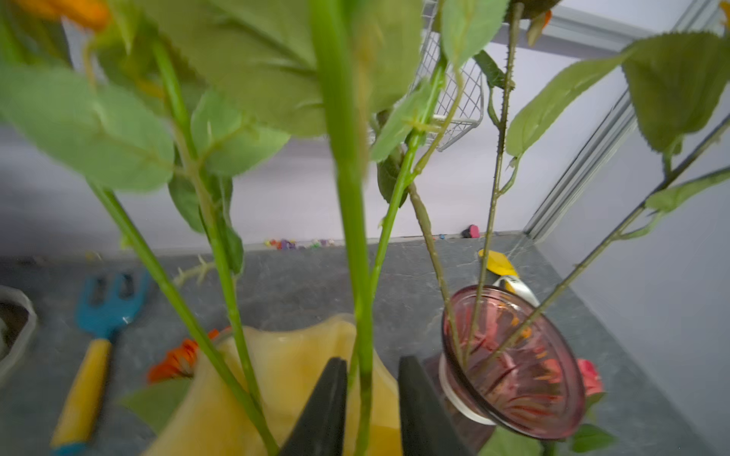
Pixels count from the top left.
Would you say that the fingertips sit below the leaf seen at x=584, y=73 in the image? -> yes
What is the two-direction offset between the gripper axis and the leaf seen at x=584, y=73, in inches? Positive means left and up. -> -5.2, 3.7
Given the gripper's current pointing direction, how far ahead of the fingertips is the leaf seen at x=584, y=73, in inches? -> 4.6
